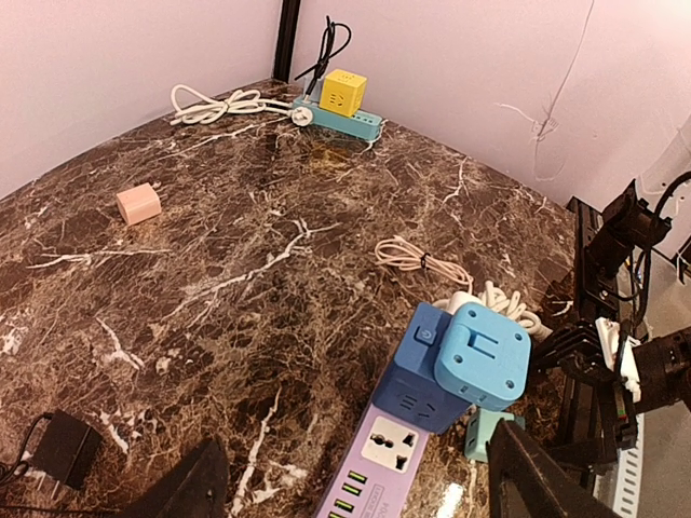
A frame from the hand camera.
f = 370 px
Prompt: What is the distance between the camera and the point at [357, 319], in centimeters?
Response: 34.3

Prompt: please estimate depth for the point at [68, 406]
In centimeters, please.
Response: 22.4

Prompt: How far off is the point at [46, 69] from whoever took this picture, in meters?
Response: 0.360

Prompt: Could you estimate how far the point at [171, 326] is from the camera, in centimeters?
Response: 29.8

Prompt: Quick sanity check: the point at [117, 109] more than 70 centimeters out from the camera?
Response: No

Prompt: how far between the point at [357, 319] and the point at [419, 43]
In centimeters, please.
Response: 59.9

